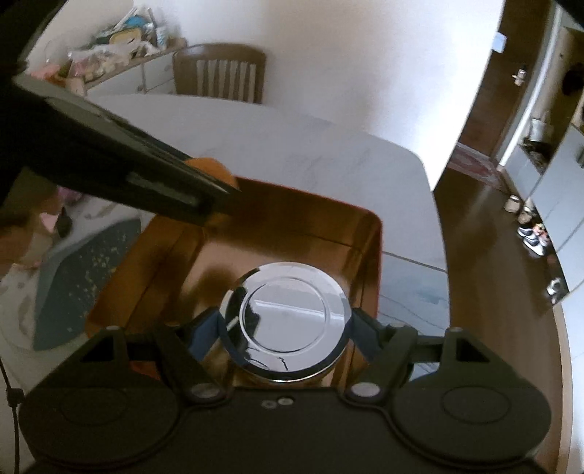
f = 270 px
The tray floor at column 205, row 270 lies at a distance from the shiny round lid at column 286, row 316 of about 13.6 cm.
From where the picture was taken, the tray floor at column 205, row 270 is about 24.5 cm away.
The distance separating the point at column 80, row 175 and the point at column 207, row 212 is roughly 6.1 cm.
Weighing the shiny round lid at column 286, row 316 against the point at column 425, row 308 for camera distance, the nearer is the shiny round lid at column 286, row 316.
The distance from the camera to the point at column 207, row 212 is 11.7 cm.
